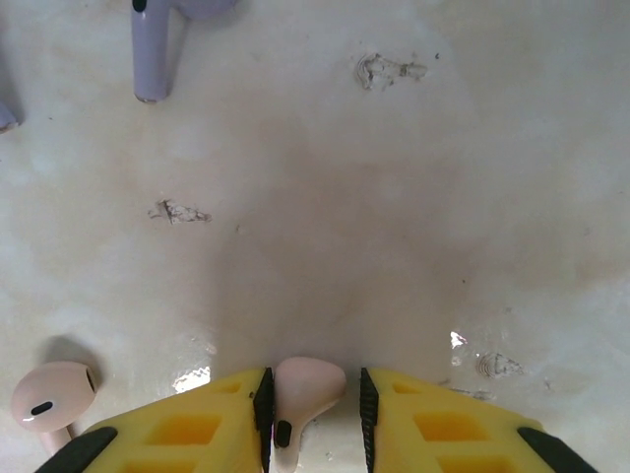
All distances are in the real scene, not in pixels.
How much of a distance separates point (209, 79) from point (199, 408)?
0.065 metres

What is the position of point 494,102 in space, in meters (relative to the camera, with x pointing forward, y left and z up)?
(0.078, -0.036, 0.028)

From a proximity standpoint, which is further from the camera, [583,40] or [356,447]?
[356,447]

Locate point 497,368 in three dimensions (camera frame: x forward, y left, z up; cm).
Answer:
(8.9, -4.2, -3.0)

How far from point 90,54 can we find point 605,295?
0.123 metres

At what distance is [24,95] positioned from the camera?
0.273 feet

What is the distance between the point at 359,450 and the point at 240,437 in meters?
0.044

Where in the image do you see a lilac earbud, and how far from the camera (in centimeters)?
(153, 50), 7.2 centimeters

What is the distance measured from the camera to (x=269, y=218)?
8.6cm

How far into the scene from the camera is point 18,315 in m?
0.094

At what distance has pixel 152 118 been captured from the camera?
0.271 ft

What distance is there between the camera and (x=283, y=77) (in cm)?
7.9

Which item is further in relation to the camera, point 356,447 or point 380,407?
point 356,447

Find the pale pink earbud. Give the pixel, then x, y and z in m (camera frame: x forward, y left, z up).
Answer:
[306,382], at (0.088, 0.002, -0.032)

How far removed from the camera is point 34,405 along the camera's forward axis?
86 mm

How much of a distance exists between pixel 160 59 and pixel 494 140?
0.068m

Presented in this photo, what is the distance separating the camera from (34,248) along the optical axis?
0.091 meters

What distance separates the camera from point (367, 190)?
0.272 ft
